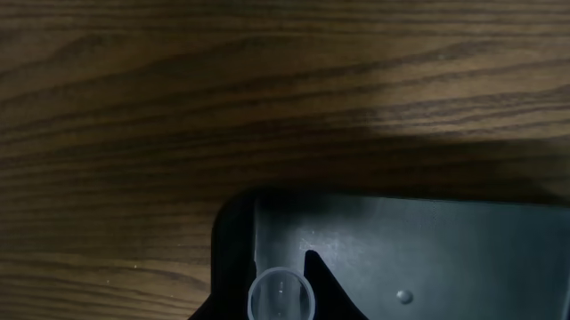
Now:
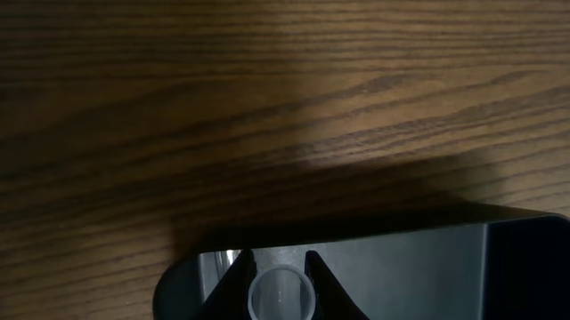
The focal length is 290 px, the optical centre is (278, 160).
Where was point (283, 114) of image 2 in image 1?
[348, 75]
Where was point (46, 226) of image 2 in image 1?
[119, 162]
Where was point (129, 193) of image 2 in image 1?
[192, 140]
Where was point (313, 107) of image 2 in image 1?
[380, 70]
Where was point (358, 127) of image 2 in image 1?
[429, 96]
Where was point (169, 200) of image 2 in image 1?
[227, 151]
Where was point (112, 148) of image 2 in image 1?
[182, 95]
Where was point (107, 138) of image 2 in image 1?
[178, 85]
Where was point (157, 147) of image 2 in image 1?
[221, 98]
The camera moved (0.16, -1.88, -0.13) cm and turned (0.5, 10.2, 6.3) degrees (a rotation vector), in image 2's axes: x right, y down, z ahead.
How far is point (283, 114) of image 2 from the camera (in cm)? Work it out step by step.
Same point in image 1: (348, 75)
Lens distortion: small
Without the rotation = (348, 75) rotated by (-0.5, -10.2, -6.3) degrees = (286, 76)
Shift in y = 76 - 114 = -38 px
Pixels from centre = 76 - 160 = -84 px
Depth = (focal length * move down - pixels from centre * move ahead) / shift = (290 * (-1.88) - (-84) * (-0.13)) / (-38) = (-545.2 - 10.92) / (-38) = -556.12 / (-38) = 14.6 cm
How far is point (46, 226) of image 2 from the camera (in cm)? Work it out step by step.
Same point in image 1: (119, 162)
Lens distortion: small
Without the rotation = (119, 162) rotated by (-0.5, -10.2, -6.3) degrees = (45, 188)
Shift in y = 188 - 226 = -38 px
Pixels from centre = 188 - 160 = 28 px
Depth = (focal length * move down - pixels from centre * move ahead) / shift = (290 * (-1.88) - 28 * (-0.13)) / (-38) = (-545.2 - (-3.64)) / (-38) = -541.56 / (-38) = 14.3 cm
